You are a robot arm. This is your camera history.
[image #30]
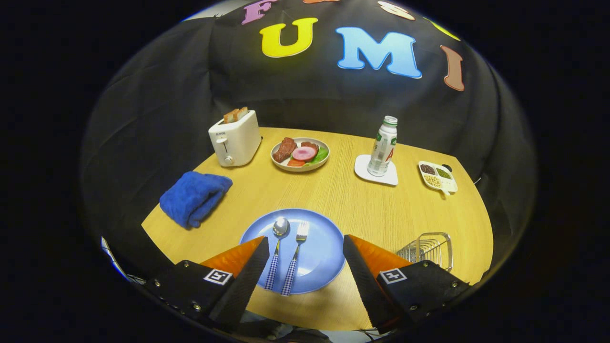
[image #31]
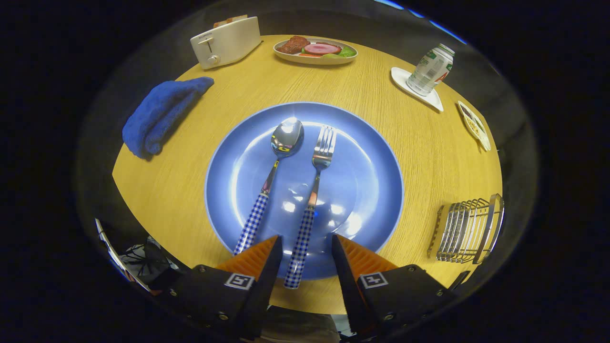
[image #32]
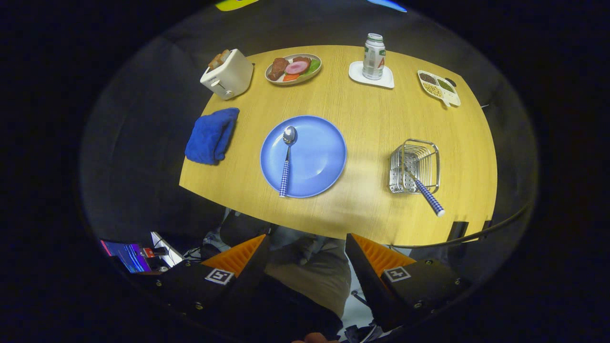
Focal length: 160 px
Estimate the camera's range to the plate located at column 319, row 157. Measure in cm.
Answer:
35
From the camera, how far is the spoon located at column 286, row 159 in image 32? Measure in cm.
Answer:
35
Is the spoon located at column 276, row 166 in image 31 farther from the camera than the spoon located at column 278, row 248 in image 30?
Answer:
no
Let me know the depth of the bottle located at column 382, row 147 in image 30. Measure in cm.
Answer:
38
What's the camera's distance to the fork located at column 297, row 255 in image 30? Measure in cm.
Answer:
25
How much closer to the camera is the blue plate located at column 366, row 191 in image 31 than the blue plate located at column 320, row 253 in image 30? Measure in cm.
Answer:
10
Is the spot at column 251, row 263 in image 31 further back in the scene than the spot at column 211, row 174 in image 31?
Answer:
no
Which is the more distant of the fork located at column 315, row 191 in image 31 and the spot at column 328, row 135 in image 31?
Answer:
spot at column 328, row 135 in image 31
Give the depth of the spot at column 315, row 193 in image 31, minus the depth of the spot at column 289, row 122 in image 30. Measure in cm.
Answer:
-67
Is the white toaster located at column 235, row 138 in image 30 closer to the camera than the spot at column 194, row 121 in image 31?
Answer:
no
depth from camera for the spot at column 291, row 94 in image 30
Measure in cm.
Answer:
71
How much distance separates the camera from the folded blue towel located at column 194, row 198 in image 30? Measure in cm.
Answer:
30
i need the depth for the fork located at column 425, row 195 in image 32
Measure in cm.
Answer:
20
